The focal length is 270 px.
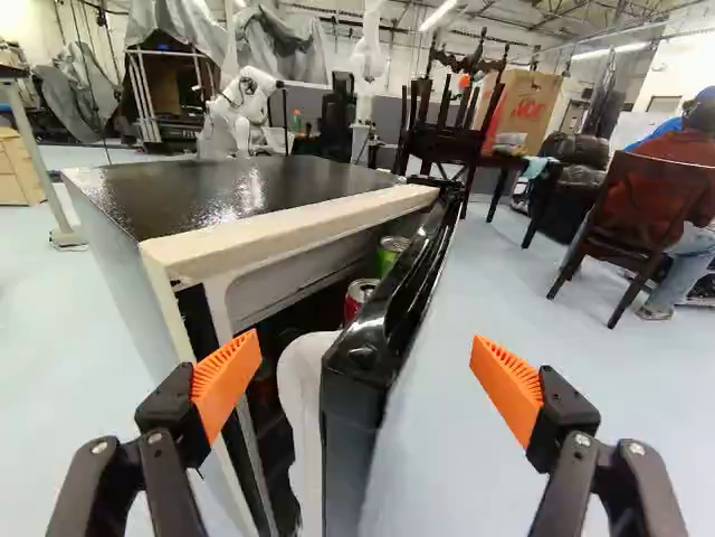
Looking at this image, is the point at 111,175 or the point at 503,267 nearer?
the point at 111,175

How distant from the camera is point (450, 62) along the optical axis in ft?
5.700

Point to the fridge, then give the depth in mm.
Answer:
(279, 235), 237 mm

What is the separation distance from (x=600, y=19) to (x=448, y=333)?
7.968 m

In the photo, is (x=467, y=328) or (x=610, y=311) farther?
(x=610, y=311)

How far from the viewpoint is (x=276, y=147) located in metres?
2.367

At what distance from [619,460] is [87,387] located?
1.415 metres

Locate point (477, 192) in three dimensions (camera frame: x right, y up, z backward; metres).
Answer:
(1.603, 1.273, -3.907)

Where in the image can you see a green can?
(391, 253)

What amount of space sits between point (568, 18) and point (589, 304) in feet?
23.691

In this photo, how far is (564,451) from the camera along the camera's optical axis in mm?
97

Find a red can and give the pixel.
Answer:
(360,297)

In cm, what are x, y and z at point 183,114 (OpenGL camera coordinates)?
(-304.7, 272.6, -433.4)

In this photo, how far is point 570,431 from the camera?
4.16 inches

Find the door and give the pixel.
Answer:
(345, 470)

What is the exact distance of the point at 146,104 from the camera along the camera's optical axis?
4.032 metres

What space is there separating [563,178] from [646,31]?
5387mm

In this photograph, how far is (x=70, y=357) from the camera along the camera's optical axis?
40.35 inches

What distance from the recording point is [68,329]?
45.14 inches

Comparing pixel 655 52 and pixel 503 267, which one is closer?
pixel 503 267

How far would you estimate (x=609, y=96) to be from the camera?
126.68 inches
